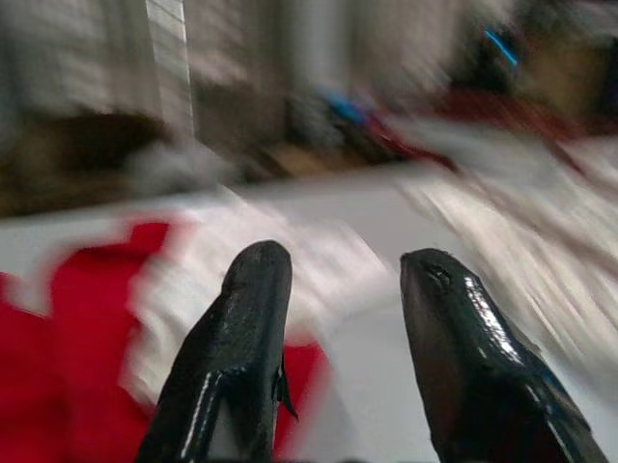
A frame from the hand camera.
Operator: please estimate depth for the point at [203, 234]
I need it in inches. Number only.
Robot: 20
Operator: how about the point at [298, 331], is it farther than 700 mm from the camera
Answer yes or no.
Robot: No
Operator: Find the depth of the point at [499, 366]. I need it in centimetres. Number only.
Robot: 6
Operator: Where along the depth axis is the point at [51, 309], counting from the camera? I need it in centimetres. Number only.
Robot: 33
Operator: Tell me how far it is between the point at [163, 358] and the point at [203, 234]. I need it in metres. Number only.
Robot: 0.28
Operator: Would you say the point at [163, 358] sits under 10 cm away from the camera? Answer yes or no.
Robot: No
